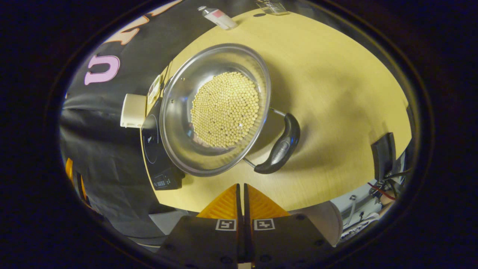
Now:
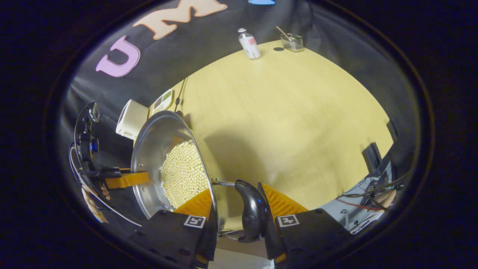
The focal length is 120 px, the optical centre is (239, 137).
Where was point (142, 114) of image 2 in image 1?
[140, 103]
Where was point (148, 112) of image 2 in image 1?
[146, 100]
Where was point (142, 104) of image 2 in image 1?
[140, 94]
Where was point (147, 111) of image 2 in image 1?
[145, 99]
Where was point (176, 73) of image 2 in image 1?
[161, 59]
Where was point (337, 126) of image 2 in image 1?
[327, 99]
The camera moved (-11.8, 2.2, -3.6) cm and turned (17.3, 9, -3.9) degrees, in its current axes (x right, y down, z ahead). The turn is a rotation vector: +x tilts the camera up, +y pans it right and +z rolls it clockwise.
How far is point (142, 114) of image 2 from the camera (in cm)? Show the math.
Match in image 1: (140, 103)
Lens distortion: too large to triangulate
Depth by eye ≈ 52.6 cm
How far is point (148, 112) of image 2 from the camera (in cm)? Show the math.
Match in image 1: (146, 100)
Lens distortion: too large to triangulate
Depth by eye ≈ 58.6 cm
